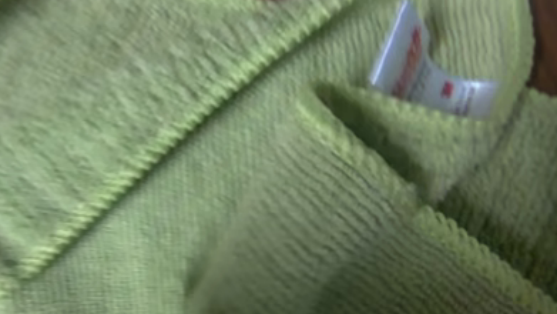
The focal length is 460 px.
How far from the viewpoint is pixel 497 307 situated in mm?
100

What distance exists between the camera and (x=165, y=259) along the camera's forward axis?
120mm

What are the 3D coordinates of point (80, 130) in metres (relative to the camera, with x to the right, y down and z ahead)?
(-0.052, -0.007, 0.117)

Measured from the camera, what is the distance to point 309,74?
118mm

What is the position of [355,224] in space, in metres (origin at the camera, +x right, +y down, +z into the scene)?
(0.015, 0.014, 0.094)

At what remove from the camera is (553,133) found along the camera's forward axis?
117 mm

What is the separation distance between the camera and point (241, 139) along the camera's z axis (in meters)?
0.117

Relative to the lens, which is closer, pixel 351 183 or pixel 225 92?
pixel 351 183

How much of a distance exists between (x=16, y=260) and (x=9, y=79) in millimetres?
49

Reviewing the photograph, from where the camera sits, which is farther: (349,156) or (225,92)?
(225,92)

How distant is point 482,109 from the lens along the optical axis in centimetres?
11.3

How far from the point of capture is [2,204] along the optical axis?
4.61 inches

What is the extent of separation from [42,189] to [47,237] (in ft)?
0.043

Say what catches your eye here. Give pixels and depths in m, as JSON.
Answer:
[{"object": "cloth", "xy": [141, 181], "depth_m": 0.119}]

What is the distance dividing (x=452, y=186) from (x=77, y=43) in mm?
99

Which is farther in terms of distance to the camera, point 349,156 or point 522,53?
point 522,53

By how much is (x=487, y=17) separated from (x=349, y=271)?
0.070m

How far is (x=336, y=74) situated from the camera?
0.382 ft
